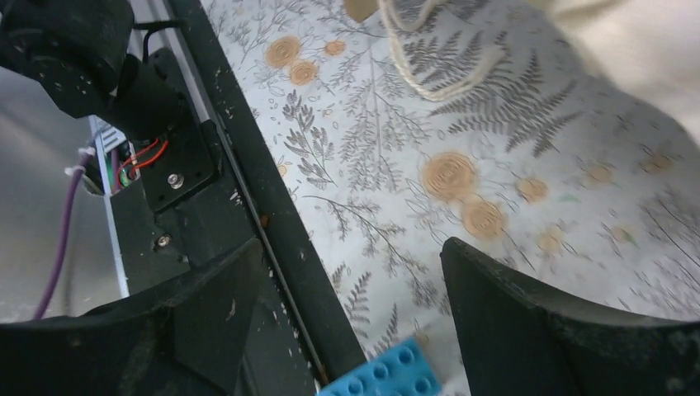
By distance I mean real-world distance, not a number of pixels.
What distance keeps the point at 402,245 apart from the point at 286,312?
97 mm

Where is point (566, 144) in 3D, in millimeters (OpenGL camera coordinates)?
(150, 40, -250)

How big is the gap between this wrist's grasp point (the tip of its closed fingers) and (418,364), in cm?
8.6

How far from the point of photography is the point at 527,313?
0.249ft

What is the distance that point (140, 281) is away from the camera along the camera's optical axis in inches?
11.58

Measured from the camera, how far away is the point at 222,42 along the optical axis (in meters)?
0.390

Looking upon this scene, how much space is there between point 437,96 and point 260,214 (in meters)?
0.177

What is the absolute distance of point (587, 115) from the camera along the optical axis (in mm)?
253

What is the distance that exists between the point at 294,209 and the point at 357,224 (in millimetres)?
57

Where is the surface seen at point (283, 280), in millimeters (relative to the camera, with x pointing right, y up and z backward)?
(-53, -60, -272)

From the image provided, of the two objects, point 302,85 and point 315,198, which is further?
point 302,85

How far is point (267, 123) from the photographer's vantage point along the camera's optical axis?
12.96 inches

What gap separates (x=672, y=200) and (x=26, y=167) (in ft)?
1.935

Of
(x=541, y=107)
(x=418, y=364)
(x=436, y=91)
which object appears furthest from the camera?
(x=436, y=91)

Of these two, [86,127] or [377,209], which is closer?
[377,209]

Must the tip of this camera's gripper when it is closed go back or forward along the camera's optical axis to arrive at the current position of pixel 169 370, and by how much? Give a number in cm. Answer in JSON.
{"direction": "back", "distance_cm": 7.4}

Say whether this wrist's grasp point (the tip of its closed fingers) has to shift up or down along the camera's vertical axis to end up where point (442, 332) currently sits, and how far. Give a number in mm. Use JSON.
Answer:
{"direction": "down", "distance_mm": 65}

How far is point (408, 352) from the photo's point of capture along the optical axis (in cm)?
19.1

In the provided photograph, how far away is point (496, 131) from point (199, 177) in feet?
0.822

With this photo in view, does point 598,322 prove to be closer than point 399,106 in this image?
Yes

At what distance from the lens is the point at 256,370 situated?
24.8cm

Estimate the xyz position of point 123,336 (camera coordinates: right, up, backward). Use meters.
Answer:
(-0.040, -0.023, -0.061)

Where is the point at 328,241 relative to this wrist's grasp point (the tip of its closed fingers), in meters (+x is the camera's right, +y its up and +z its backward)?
(-0.018, -0.011, -0.121)

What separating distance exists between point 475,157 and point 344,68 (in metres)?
0.148

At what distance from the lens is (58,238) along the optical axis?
1.115 feet

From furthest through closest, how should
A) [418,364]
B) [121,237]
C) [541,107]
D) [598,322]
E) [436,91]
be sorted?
1. [121,237]
2. [436,91]
3. [541,107]
4. [418,364]
5. [598,322]

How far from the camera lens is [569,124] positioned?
0.255m
